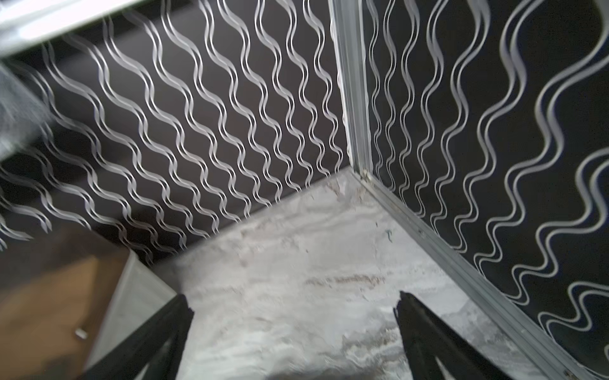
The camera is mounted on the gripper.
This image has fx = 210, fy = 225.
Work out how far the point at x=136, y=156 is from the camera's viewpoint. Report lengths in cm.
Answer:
~39.1 cm
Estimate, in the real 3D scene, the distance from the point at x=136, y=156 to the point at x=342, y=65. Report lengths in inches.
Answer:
~16.3 in
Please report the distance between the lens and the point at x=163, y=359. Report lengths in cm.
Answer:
~7.9 cm
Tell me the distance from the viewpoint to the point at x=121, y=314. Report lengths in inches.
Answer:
~10.2 in
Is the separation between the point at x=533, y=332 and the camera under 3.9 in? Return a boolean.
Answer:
false
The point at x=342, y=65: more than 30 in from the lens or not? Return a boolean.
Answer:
false
